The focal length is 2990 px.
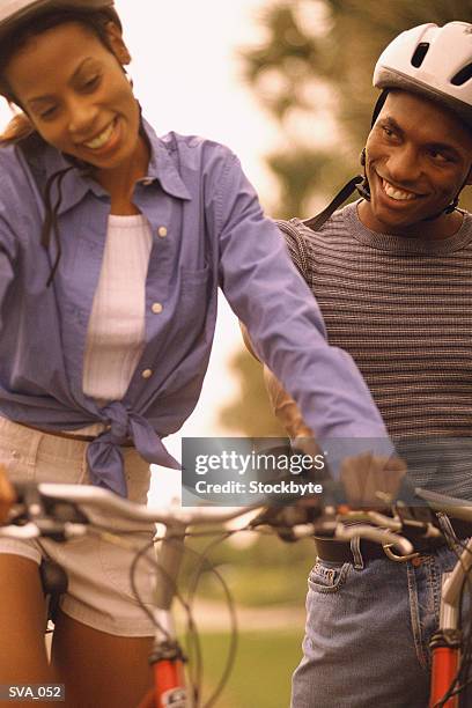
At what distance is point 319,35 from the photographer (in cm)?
1533

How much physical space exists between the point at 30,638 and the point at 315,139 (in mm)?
12460

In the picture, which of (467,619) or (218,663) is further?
(218,663)

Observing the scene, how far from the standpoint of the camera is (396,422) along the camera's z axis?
611 cm

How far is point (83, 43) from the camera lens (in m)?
5.00

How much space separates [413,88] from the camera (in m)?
6.33

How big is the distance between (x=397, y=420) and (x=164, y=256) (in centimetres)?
100

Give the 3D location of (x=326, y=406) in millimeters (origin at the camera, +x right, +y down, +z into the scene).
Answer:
(137, 79, 4500)

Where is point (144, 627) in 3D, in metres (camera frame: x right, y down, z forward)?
(-0.17, 0.50, 5.41)

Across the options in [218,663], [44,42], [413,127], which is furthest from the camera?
[218,663]

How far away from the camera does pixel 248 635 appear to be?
2756 cm

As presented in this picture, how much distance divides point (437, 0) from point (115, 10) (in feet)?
20.3

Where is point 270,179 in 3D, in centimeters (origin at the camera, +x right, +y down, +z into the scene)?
(21, -109, 1873)

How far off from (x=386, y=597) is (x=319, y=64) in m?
10.2

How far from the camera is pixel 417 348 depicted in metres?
6.19

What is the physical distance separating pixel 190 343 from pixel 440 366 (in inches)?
37.2

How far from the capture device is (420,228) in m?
6.41

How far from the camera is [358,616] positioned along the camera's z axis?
20.1ft

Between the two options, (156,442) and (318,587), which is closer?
(156,442)

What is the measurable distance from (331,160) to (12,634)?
11.9 metres

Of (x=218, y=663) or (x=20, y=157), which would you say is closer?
(x=20, y=157)

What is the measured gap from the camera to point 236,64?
16.4m

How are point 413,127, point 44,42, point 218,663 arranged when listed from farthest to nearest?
point 218,663 → point 413,127 → point 44,42
